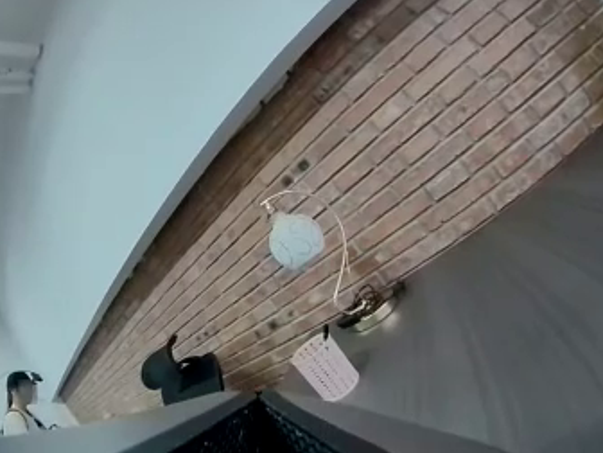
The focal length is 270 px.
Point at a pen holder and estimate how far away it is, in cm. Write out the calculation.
Position in the image: (325, 369)
Endpoints: (308, 384), (344, 353)
Apparent size = √((344 - 308)² + (384 - 353)²) = 48 px
Actual size ≈ 8.5 cm
Depth = focal length × actual size / apparent size = 270 × 8.5 / 48 = 47.8 cm
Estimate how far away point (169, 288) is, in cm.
120.2
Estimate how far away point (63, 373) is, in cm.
204.8
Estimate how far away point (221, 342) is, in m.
1.149
